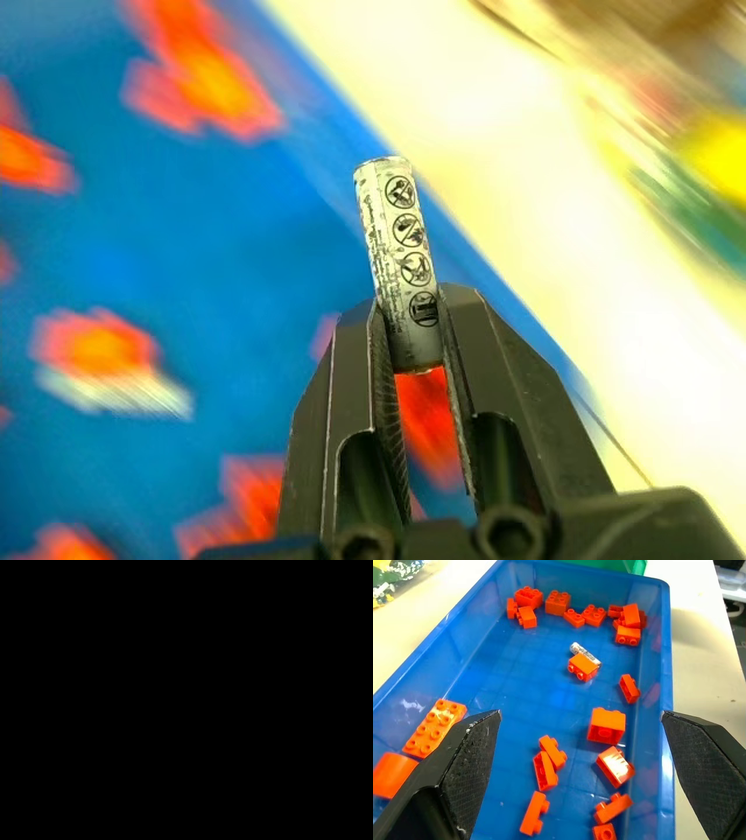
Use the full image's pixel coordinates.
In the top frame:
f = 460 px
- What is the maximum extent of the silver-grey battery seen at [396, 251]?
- roughly 1.9 inches
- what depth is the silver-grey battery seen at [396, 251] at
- roughly 4.0 inches
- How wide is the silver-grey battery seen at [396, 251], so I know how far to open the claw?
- roughly 0.5 inches
